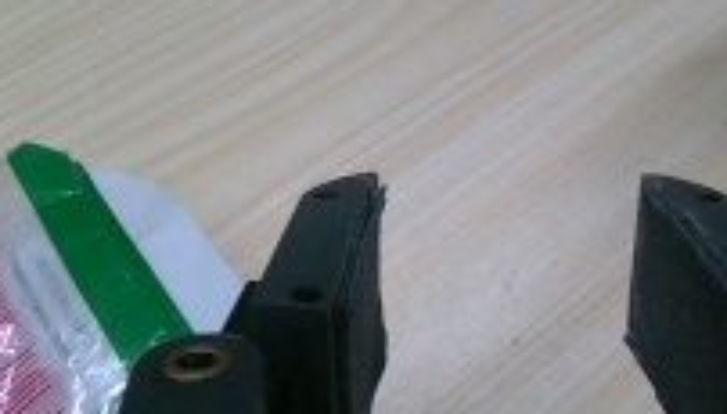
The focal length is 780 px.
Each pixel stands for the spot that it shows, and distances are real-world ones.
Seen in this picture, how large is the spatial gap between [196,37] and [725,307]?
205 mm

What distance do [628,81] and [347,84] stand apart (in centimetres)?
8.1

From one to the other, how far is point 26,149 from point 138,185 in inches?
1.03

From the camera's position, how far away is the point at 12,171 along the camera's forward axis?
162 millimetres

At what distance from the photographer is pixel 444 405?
0.536 ft

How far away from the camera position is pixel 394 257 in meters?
0.19

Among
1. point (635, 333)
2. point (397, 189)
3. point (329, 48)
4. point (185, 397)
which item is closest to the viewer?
point (185, 397)

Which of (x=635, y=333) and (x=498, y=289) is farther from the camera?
(x=498, y=289)

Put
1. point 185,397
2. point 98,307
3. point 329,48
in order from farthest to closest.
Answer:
point 329,48, point 98,307, point 185,397

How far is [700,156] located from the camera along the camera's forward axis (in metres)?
0.20

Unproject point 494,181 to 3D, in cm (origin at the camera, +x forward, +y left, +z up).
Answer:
(20.1, -3.4, 0.6)

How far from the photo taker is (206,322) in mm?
129

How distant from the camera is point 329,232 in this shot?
0.09 m

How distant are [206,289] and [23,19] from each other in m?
0.17

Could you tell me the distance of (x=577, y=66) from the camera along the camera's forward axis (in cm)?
22.6

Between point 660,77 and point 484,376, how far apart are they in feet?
0.36

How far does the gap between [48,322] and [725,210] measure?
4.18 inches

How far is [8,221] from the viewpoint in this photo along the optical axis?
5.99 inches

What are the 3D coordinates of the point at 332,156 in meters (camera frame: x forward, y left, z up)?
(0.213, 0.007, 0.013)

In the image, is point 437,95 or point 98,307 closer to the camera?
point 98,307

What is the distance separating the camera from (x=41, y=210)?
15.2cm

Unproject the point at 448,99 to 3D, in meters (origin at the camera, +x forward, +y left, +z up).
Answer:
(0.223, -0.025, 0.031)
